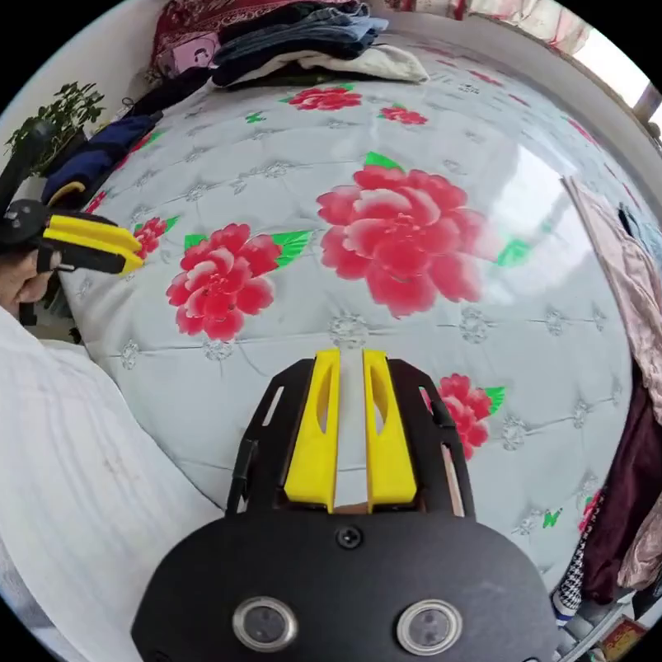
Point (218, 372) is how far from the camera (centimetres)? Round it. Number only.
20
Tell me the distance from the viewpoint to point (242, 353). Report lengths in centimetres. Round it. Number only.
21
What's the spatial distance between point (514, 390) and point (180, 467) (centimetres)? Round it. Number only.
35
please estimate depth for point (533, 457)
Report lengths in centimetres. Round it. Number only.
16
what depth is point (511, 341) at
Report lengths in centimetres. Round it. Number only.
20
Give the 3D distance separating point (242, 353) and point (533, 457). Report lengths in centimetres. Round it. Number only.
32
